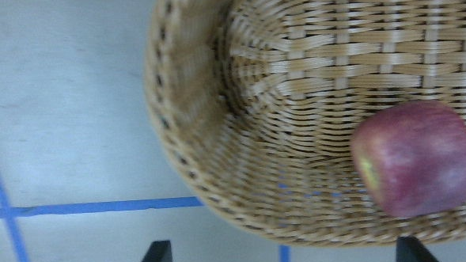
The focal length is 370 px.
**How far forward of the tool tip is the basket near column 293, row 31, along the tool axis?**
0.106 meters.

**How far forward of the tool tip is the red apple near column 417, row 161, along the tool axis?**
0.068 meters.

**wrist view, fingers at the basket near column 293, row 31, up or down?**
Up.

**The basket near column 293, row 31, left or right of the fingertips, and how much?**
0.014 meters to the right.

